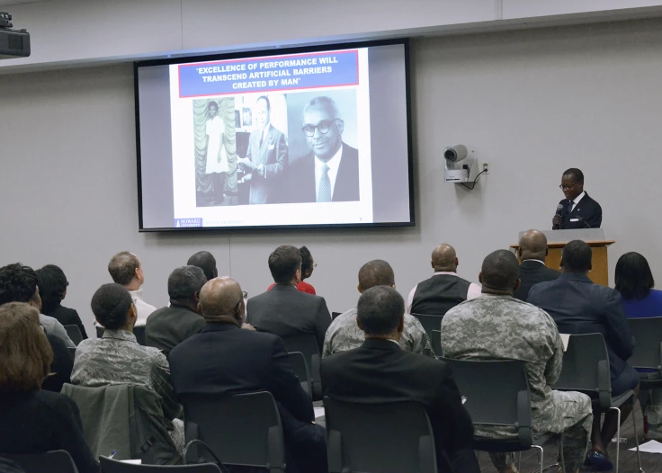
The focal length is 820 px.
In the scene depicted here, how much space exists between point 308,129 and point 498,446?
5.21 metres

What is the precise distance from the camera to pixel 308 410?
10.6 feet

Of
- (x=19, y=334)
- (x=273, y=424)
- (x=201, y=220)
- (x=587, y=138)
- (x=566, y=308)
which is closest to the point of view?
(x=19, y=334)

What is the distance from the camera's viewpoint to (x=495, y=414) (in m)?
3.43

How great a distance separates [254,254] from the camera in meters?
8.59

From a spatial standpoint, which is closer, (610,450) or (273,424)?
(273,424)

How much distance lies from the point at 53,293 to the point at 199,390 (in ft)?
6.96

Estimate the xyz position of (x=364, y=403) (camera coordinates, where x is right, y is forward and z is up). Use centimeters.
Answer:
(11, 279, -57)

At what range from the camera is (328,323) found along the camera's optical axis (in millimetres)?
4669

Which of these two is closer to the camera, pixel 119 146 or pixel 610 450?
pixel 610 450

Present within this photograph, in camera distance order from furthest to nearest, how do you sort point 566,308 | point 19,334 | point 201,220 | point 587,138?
1. point 201,220
2. point 587,138
3. point 566,308
4. point 19,334

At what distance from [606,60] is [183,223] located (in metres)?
4.49

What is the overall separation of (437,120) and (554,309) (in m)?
3.96

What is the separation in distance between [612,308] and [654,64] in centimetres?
384

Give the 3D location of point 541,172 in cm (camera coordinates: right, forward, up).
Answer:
(191, 747, 58)

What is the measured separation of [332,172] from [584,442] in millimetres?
4755

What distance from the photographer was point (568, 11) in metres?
6.86

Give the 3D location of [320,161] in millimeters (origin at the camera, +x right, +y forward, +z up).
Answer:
(-102, 8139, 744)

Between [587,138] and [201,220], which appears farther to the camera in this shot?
[201,220]

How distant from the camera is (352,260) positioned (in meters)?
8.19

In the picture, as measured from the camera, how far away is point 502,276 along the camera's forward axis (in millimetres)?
3486

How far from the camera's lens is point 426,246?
7895 mm

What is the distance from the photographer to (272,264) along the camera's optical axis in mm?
4667
